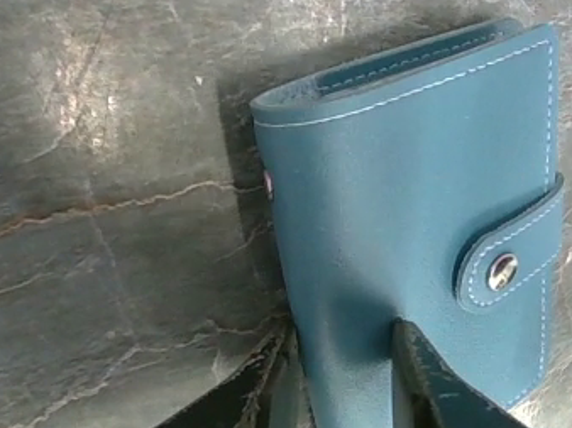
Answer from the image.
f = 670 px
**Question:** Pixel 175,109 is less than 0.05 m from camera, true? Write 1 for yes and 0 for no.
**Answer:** 0

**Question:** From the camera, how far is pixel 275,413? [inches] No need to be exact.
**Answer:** 4 in

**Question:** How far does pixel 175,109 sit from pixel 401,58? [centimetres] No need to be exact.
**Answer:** 5 cm

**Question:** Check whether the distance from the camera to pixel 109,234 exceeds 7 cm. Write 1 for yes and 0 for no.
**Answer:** 1

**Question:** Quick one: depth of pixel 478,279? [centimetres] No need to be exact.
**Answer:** 15 cm

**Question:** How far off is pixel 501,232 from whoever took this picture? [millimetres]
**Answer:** 148 mm

